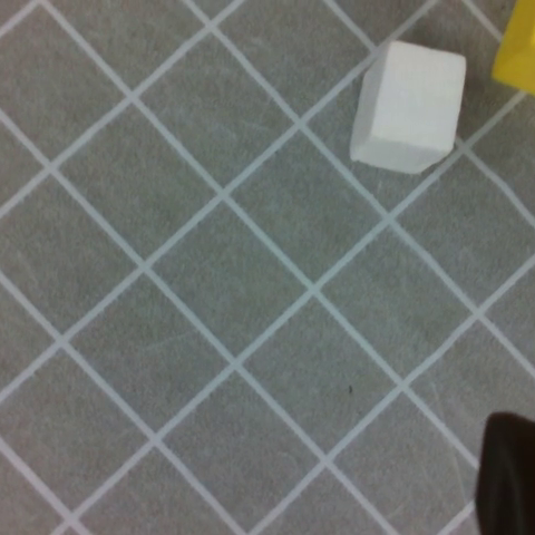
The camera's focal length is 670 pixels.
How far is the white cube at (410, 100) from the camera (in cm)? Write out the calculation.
True span ~ 4.3 cm
Endpoints: (395, 170), (422, 46)
Apparent span = sqrt((422 - 395)**2 + (170 - 46)**2) = 127 px
Depth = focal length * true span / apparent span = 670 * 4.3 / 127 = 22.7 cm
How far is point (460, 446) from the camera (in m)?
0.247
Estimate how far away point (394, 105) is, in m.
0.214
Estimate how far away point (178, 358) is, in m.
0.241
